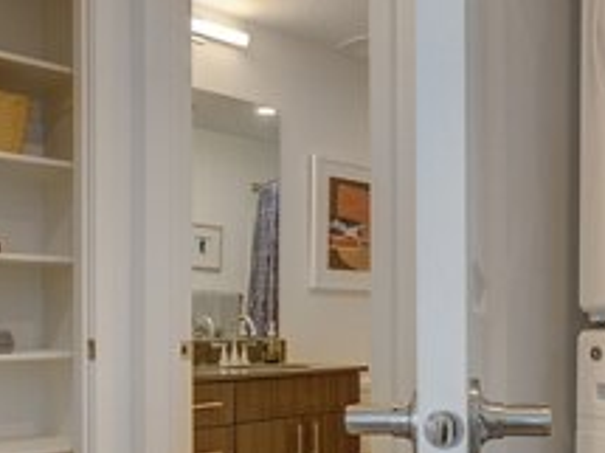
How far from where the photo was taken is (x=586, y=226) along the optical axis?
1.29 metres

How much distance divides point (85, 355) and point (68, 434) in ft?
1.64

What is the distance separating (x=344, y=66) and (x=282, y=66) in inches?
16.5

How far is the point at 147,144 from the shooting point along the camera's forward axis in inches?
88.3

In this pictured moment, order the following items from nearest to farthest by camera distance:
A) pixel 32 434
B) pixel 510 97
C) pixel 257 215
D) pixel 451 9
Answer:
pixel 451 9 → pixel 510 97 → pixel 32 434 → pixel 257 215

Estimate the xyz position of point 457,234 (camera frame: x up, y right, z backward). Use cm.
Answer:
(-1, 11, -51)

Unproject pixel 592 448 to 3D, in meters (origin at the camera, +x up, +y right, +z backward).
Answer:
(-0.39, 0.51, -1.20)

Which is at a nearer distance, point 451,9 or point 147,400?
point 451,9

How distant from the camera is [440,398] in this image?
51 cm

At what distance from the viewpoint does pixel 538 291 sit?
1.43 metres

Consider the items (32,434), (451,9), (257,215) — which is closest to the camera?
(451,9)

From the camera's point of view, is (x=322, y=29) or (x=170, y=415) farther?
(x=322, y=29)

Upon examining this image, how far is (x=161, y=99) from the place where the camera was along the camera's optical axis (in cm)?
227

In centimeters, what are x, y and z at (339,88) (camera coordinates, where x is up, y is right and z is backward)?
(68, 22, -396)

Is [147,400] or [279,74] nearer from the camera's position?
[147,400]

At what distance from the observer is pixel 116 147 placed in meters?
2.27

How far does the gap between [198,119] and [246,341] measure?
105cm

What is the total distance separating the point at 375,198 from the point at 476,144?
0.96m

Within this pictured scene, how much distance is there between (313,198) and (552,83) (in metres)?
2.29

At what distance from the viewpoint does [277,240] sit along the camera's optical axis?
3.68m

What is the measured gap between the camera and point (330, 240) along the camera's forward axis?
3788mm

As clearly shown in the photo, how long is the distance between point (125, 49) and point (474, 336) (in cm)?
199

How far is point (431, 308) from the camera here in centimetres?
52
